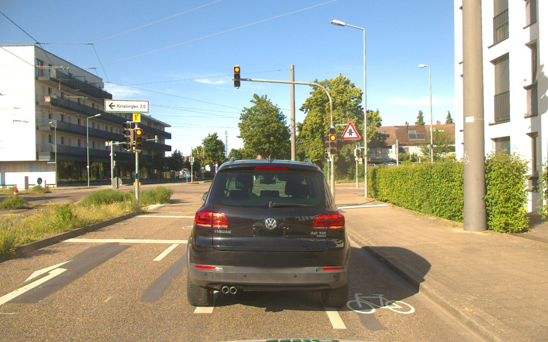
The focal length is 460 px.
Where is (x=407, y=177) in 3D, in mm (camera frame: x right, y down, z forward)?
(4751, 320, 17011)

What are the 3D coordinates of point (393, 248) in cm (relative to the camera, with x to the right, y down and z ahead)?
(218, 146, 877)

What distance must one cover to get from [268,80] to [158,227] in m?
9.01

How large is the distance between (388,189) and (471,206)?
8985 millimetres

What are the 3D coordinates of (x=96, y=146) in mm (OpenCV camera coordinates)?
(-28840, -3248, 73011)

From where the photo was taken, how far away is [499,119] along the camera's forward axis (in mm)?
17570

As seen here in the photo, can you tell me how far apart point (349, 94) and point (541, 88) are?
35.6m

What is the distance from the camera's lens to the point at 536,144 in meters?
15.3

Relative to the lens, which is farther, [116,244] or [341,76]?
[341,76]

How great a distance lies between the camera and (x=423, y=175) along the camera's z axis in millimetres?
15222

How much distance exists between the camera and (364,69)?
77.5 feet

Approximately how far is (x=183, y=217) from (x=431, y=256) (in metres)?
9.44

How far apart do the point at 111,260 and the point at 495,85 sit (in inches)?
615

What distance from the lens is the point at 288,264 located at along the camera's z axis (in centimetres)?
489

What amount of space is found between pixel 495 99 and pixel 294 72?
3552cm

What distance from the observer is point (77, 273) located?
686 centimetres

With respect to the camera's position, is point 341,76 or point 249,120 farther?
point 249,120

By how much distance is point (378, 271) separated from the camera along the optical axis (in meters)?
7.32

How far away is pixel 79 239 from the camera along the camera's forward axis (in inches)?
402

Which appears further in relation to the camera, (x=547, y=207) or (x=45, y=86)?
(x=45, y=86)

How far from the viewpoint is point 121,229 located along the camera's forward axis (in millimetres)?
12085

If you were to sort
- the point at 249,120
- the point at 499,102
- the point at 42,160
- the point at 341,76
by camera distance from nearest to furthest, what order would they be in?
the point at 499,102 → the point at 341,76 → the point at 42,160 → the point at 249,120

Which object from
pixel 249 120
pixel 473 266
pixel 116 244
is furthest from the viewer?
pixel 249 120
